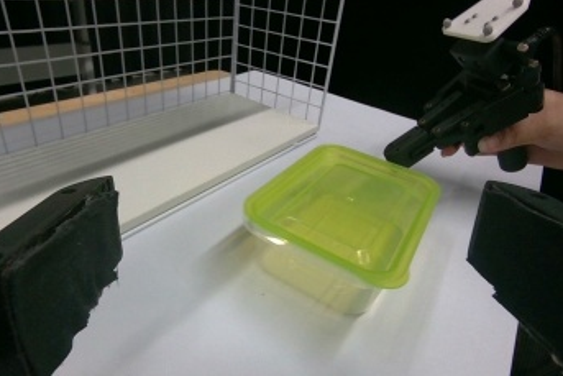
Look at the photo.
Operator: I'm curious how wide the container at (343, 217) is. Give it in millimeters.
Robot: 118
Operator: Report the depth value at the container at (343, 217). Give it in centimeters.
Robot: 29.9
